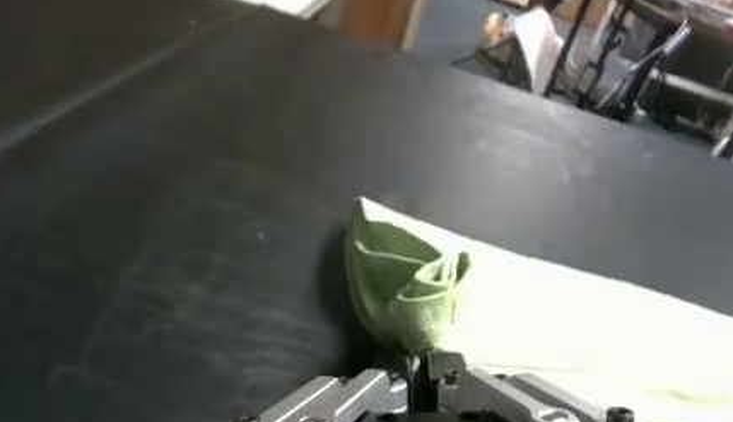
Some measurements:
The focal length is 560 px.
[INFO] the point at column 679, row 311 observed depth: 29cm
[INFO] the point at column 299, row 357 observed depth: 21cm
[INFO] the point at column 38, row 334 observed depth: 19cm
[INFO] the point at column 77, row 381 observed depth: 18cm
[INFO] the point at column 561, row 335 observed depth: 26cm
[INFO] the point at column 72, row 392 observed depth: 18cm
